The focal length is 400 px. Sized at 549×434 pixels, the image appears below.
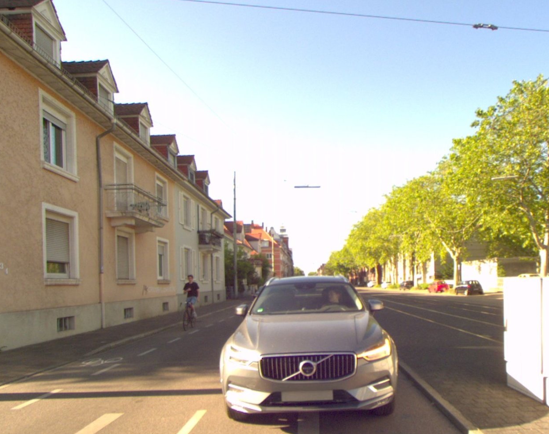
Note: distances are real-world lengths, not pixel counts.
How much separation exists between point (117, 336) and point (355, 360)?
1117cm

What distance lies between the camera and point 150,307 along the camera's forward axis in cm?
1830

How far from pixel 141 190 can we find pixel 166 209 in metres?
6.09

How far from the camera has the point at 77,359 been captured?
31.2 ft

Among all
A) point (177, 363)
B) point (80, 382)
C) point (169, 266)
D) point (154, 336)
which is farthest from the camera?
point (169, 266)

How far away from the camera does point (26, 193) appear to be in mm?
11260

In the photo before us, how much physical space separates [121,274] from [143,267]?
173 centimetres

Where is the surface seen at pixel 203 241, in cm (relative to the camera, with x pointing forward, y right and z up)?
(2808, -470, -181)

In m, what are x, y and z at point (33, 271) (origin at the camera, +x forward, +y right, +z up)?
(11.12, -6.34, -1.53)

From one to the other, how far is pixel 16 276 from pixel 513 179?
1213 inches

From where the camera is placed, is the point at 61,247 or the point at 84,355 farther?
the point at 61,247

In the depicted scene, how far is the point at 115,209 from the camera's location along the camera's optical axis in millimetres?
15807

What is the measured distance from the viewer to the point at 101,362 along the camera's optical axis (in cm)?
919

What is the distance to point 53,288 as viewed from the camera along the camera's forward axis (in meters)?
11.7

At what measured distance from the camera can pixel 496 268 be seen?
40.2 meters

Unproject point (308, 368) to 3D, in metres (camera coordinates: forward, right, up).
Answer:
(3.57, 0.32, -1.41)

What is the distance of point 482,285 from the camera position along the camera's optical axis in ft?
123

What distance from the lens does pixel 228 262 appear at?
38256 millimetres

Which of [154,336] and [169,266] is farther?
[169,266]

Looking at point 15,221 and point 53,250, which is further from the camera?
point 53,250

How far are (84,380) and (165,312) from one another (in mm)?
13056

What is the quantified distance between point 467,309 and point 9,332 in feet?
58.9

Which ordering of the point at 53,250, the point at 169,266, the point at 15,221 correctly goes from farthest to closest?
the point at 169,266
the point at 53,250
the point at 15,221
